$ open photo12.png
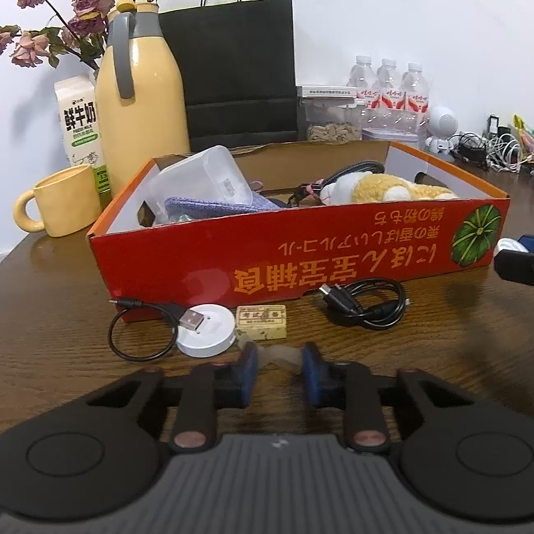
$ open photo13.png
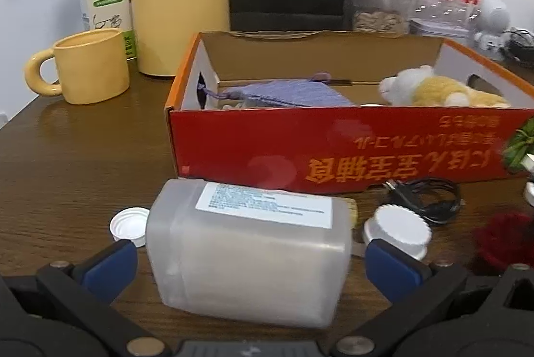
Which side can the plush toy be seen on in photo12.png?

right

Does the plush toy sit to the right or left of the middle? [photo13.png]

right

